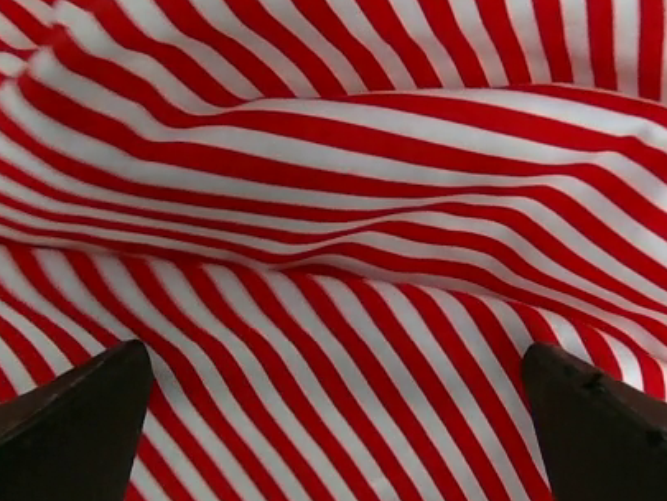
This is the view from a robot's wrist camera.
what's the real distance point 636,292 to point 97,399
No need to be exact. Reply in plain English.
Somewhere around 11 cm.
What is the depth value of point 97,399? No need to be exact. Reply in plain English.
It's roughly 11 cm from the lens.
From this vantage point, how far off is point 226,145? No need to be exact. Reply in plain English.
Roughly 13 cm.
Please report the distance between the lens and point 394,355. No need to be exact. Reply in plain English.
Its depth is about 15 cm.
